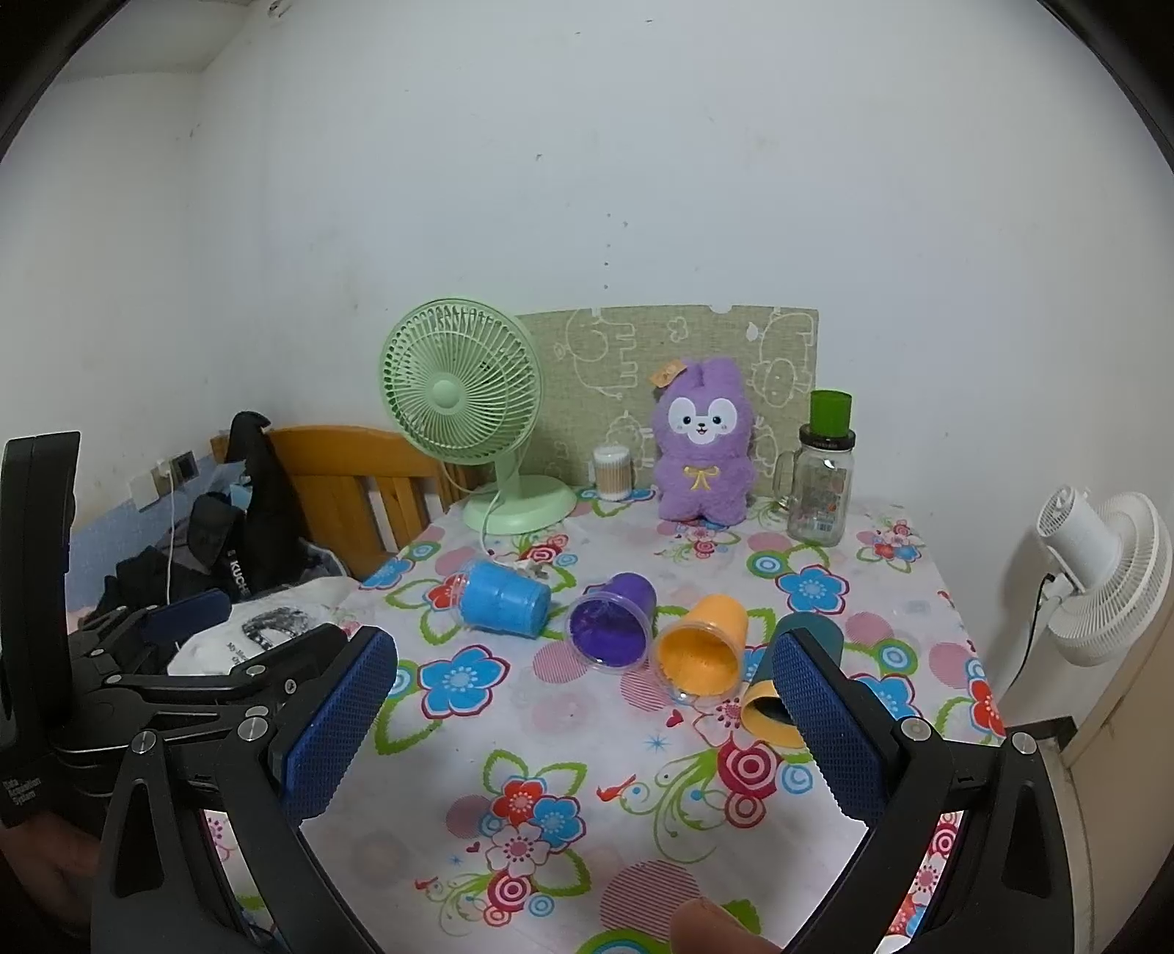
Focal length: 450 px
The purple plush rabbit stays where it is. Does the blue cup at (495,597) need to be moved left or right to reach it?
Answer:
right
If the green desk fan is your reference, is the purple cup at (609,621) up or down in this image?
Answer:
down
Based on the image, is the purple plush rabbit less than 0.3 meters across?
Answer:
yes
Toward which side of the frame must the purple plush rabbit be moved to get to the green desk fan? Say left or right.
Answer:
left
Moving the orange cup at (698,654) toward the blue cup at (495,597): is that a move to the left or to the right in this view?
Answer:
left
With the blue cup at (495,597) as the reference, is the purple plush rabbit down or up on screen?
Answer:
up
